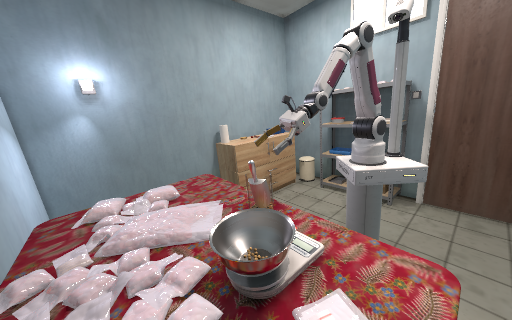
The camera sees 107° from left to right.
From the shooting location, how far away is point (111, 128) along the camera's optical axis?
72.94 inches

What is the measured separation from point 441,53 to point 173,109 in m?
2.742

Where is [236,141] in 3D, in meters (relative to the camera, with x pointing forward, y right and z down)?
(2.566, -0.261, -0.248)

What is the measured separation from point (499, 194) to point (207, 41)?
335.0 cm

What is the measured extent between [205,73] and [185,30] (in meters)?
0.476

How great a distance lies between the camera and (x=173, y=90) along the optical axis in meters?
2.167

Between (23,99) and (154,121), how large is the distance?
3.021 feet

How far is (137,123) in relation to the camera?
198.5cm

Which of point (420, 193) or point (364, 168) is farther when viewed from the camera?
point (420, 193)

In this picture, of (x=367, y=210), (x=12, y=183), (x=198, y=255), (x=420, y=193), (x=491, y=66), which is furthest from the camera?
(x=420, y=193)

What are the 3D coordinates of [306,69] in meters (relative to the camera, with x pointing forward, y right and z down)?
(2.991, 0.789, -1.414)

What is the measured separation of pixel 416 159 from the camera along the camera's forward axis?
7.218 feet

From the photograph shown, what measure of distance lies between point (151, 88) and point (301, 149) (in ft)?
8.002

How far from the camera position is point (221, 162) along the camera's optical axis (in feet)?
8.484

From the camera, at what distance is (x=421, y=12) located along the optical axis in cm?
189.5

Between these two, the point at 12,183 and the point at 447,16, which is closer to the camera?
the point at 12,183

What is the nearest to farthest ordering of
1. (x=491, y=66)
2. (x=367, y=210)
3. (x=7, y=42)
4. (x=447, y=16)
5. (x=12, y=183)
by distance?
(x=367, y=210) → (x=12, y=183) → (x=7, y=42) → (x=491, y=66) → (x=447, y=16)

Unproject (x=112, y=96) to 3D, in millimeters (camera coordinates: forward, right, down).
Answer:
(1827, -1369, -606)

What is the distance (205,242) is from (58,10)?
224.4 cm

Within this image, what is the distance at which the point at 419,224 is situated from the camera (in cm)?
182.0

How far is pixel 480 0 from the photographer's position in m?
1.560

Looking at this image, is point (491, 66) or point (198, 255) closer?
point (198, 255)

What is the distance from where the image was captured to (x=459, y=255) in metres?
1.432
